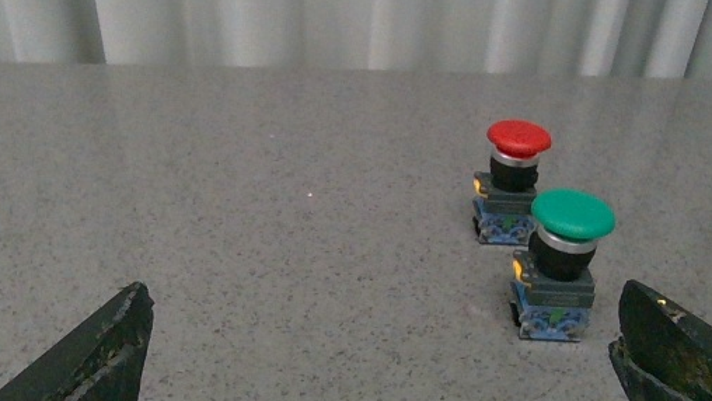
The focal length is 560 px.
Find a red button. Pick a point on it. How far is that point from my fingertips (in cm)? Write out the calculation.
Where the fingertips would meet: pixel (375, 291), depth ≈ 10.2 cm
Red button: pixel (517, 138), depth ≈ 34.0 cm
Forward = object depth − fingertip depth = 34.0 − 10.2 = 23.8 cm
Right of the fingertips ≈ 10.8 cm
Down from the fingertips ≈ -4.3 cm
Distance = √(forward² + right² + down²) = √(23.8² + 10.8² + (-4.3)²) = 26.5 cm
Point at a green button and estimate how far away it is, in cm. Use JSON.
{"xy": [576, 215], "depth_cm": 25.6}
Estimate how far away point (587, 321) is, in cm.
27.8
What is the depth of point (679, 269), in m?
0.346
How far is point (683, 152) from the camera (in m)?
0.491
